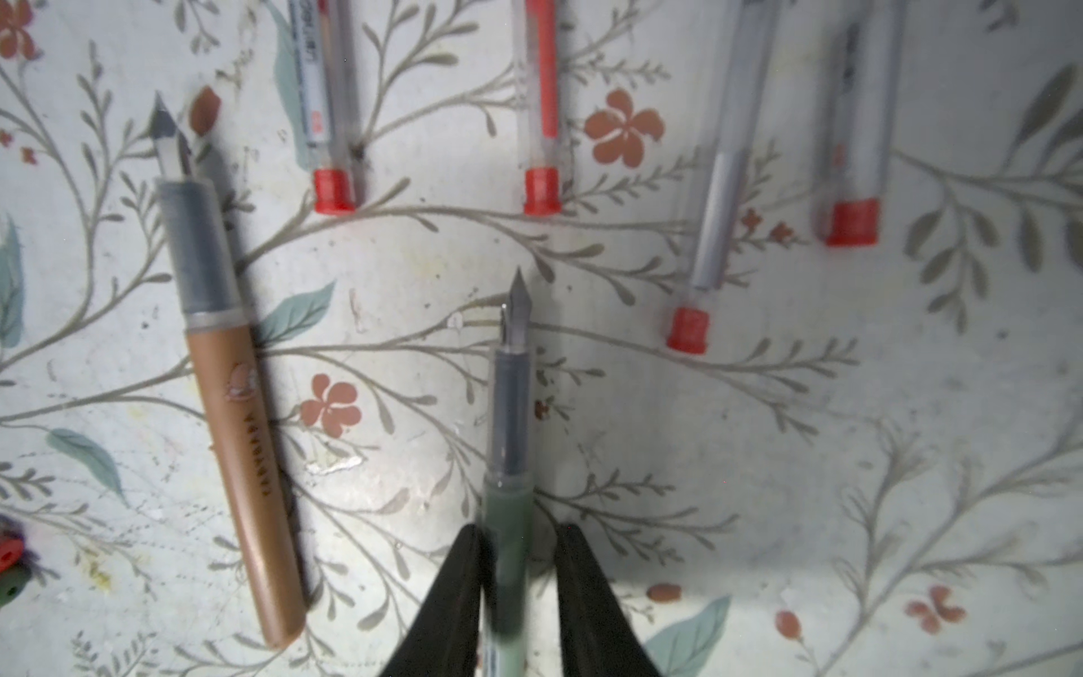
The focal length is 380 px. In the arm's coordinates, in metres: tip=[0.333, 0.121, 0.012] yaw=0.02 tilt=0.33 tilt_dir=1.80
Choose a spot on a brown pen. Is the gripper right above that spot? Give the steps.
Brown pen: pixel (220, 334)
Going straight down, the gripper lands at: (526, 548)
Error right in the picture: about -0.068 m
Error up in the picture: about 0.050 m
Picture right, in the arm's axes = (cos(yaw), sin(yaw)) = (cos(0.02), sin(0.02)) = (1.000, 0.020)
Picture up, in the arm's axes = (-sin(yaw), cos(yaw)) = (-0.020, 1.000)
Move = error right * picture right + error up * picture up = -0.068 * (1.000, 0.020) + 0.050 * (-0.020, 1.000) = (-0.069, 0.049) m
Goal = tip + move = (0.333, 0.121) + (-0.069, 0.049) = (0.264, 0.170) m
Length of the move = sqrt((-0.069)^2 + 0.049^2) = 0.085 m
Lined up (within 0.02 m)? 0.085 >= 0.02, so no
